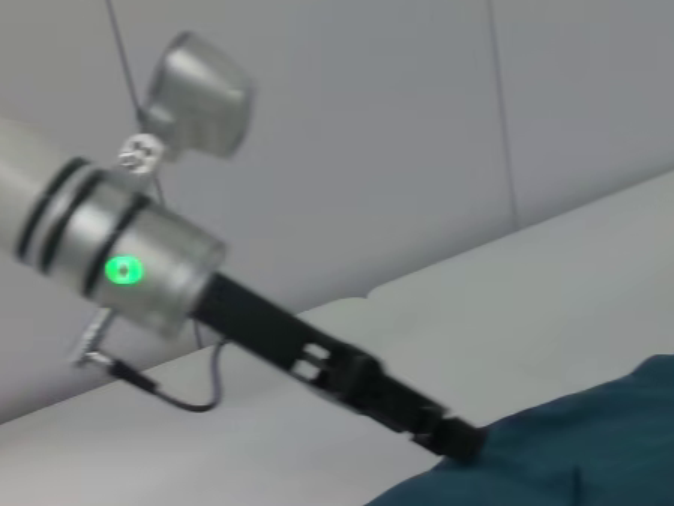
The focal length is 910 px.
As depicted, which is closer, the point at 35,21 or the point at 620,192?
the point at 35,21

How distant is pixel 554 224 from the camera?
100.4 centimetres

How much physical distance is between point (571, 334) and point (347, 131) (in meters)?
0.295

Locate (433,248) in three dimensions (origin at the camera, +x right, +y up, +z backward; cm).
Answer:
(10.2, 0.5, -96.2)

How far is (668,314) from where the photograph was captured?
2.394ft

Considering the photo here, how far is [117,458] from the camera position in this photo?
2.230 ft

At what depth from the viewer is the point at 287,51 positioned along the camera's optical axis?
830 mm

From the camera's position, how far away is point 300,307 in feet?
2.945

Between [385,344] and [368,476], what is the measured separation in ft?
0.692

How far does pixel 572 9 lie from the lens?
0.974 metres

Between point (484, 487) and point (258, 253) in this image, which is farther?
point (258, 253)

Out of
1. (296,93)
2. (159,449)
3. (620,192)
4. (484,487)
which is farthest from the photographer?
(620,192)

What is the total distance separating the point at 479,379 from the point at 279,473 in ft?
0.568

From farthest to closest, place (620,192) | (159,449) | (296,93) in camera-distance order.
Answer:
1. (620,192)
2. (296,93)
3. (159,449)

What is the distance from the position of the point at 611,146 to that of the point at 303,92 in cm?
40.1

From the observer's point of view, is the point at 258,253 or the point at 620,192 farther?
the point at 620,192

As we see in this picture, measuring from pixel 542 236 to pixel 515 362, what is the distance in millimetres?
306

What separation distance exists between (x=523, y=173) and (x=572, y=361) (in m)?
0.355

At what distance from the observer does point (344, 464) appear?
1.983 ft

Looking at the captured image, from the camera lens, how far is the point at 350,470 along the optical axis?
594mm

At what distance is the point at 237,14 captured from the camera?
2.628 ft

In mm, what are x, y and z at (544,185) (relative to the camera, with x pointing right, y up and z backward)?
(230, 75, -1016)

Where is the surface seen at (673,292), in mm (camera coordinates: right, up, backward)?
(283, -33, -771)
